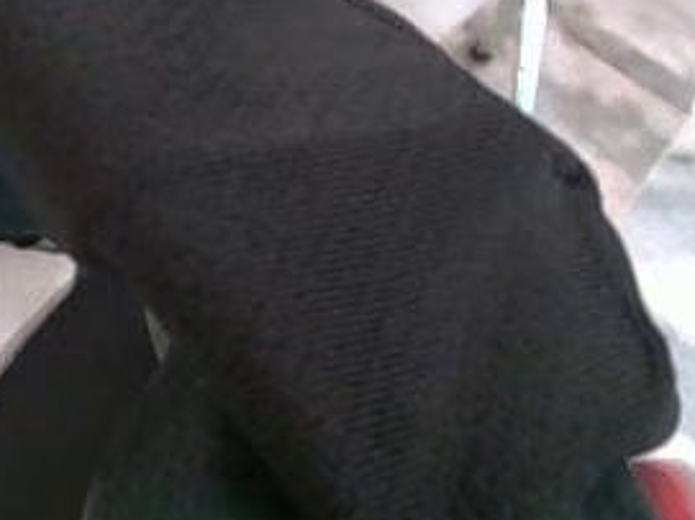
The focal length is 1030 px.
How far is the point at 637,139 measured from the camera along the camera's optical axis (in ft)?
4.112

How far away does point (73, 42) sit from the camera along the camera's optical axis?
0.073 meters

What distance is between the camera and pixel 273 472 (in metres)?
0.058

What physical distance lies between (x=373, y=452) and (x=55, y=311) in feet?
0.220

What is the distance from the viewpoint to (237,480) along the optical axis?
0.059 m

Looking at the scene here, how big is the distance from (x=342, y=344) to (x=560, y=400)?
0.52 inches

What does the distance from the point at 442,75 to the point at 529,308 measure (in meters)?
0.020

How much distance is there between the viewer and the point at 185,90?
0.068 meters

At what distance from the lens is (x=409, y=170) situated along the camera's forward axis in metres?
0.066

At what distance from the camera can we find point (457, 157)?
0.222ft

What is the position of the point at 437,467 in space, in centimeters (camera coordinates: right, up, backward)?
(0.5, -1.1, -5.7)

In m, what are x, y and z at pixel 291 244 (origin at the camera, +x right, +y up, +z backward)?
(-0.003, 0.001, -0.061)

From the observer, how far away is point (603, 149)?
1231 mm

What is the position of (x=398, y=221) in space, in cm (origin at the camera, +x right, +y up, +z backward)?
(0.3, 0.2, -6.3)

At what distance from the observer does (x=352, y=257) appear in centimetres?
6.1
